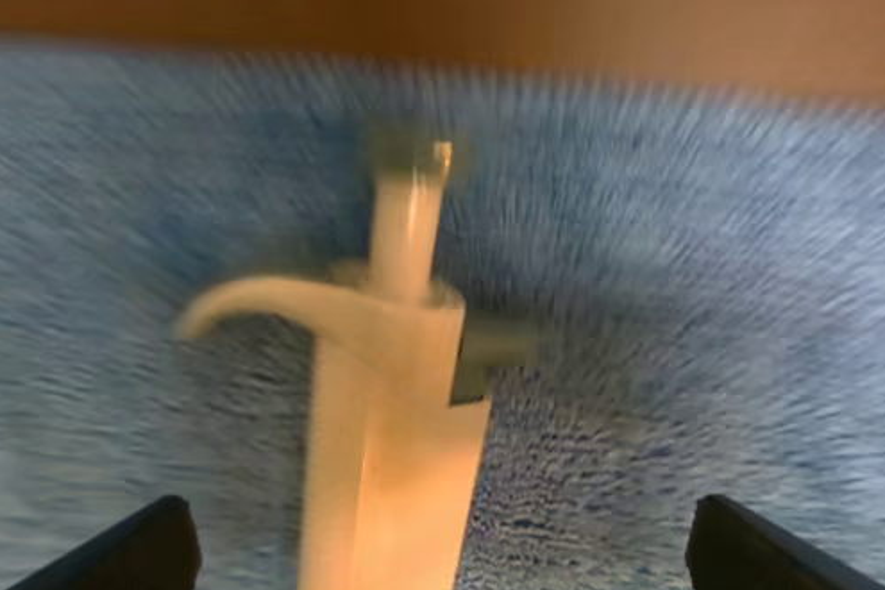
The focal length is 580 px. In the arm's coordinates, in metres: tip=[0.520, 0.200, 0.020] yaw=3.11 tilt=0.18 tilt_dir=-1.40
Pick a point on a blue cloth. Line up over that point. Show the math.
Blue cloth: at (762, 317)
Where the gripper would land: (435, 492)
Gap right in the image ~ 0.057 m
Gap up in the image ~ 0.033 m
Image right, in the arm's axes = (cos(yaw), sin(yaw)) = (cos(3.11), sin(3.11)) = (-1.000, 0.032)
Image up, in the arm's axes = (-sin(yaw), cos(yaw)) = (-0.032, -1.000)
Move = gap right * image right + gap up * image up = 0.057 * (-1.000, 0.032) + 0.033 * (-0.032, -1.000) = (-0.058, -0.031) m
Target = tip + move = (0.520, 0.200) + (-0.058, -0.031) = (0.462, 0.169) m
Distance to move = sqrt((-0.058)**2 + (-0.031)**2) = 0.066 m
Lined up before moving (within 0.02 m)? 0.066 >= 0.02, so no
